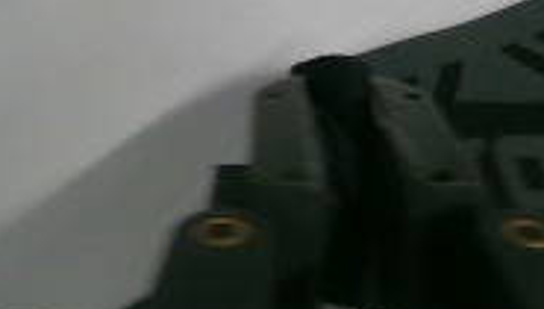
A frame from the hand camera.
Question: Can you tell if pixel [360, 19] is closer to the camera than pixel [233, 245]?
Answer: no

Question: For pixel [292, 304] and pixel [219, 169], whose distance to the camera is larger?
Answer: pixel [219, 169]

Question: What is the distance between the camera and pixel [527, 75]?
Answer: 146 mm

Question: How far does pixel [439, 281] lie from the point of view of this shot?
Answer: 79 mm

Question: distance from camera to pixel [404, 10]?
Answer: 138 mm

